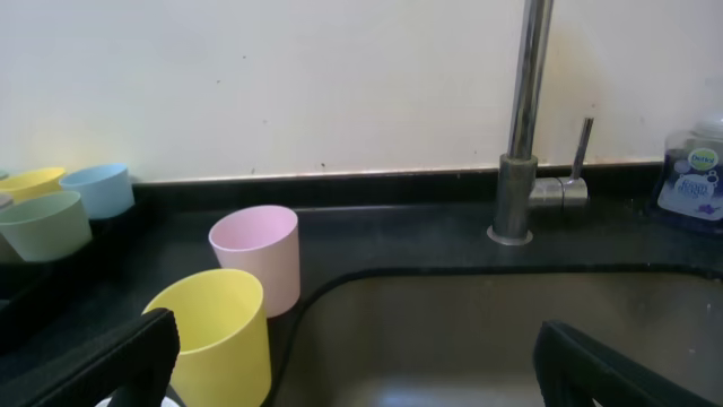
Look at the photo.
How far is the soap bottle seen at <695, 170> in front of your fingers, counting only the gripper's forward direction?
0.284 metres
Report the distance the faucet seen at <525, 113> lies ahead of the fingertips along the gripper's heading.
0.271 metres
Is the pink cup seen at <258, 254> located at the right of the gripper, in this picture?
no
teleop check: sideways distance from claw to the soap bottle seen at <695, 170>?
right 0.340 metres
